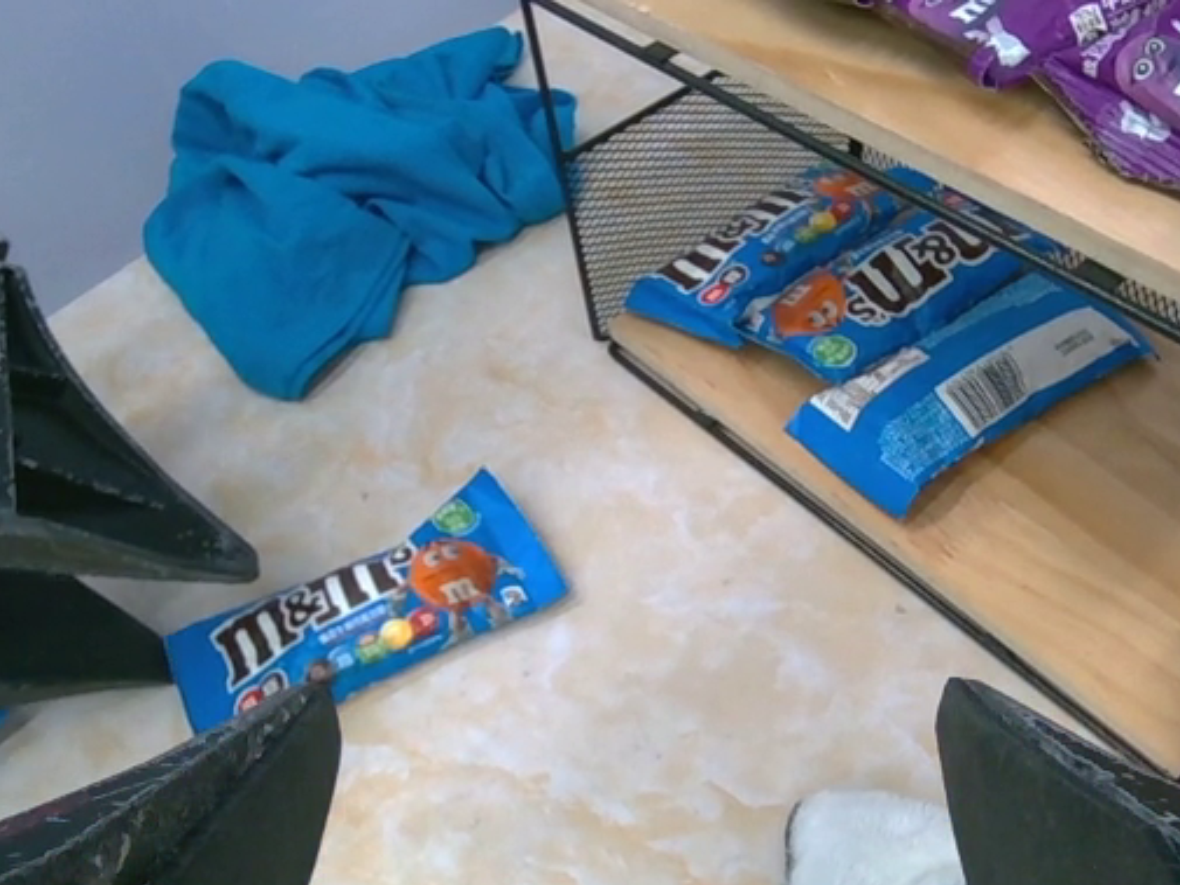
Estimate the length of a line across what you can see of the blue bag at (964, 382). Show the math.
Real size ≈ 4.6 cm
Edge pixels: (933, 334), (1000, 435)
Size in pixels = √((1000 − 933)² + (435 − 334)²) = 121 px
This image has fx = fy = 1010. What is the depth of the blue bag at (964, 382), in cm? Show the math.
Distance from the camera = focal length × real size / size in pixels = 1010 × 4.6 / 121 = 38.4 cm
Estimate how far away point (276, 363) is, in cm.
45.7
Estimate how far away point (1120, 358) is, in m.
0.38
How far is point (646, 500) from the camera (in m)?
0.40
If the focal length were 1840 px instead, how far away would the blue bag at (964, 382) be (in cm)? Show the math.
Distance from the camera = focal length × real size / size in pixels = 1840 × 4.6 / 121 = 70.0 cm
